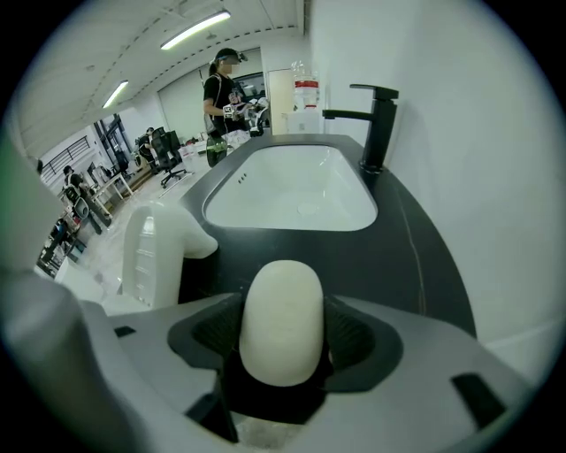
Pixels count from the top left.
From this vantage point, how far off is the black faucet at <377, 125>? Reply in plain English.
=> I'd estimate 7.6 inches.
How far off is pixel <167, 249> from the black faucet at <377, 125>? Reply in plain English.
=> Approximately 14.8 inches.
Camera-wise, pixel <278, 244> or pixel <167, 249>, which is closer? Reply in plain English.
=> Pixel <167, 249> is nearer the lens.
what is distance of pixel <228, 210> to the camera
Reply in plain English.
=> About 10.4 inches from the camera.
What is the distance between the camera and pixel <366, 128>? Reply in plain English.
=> Approximately 13.5 inches.
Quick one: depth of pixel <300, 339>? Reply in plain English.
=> It's 2.5 inches away.
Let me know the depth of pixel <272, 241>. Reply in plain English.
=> It's about 5.8 inches away.
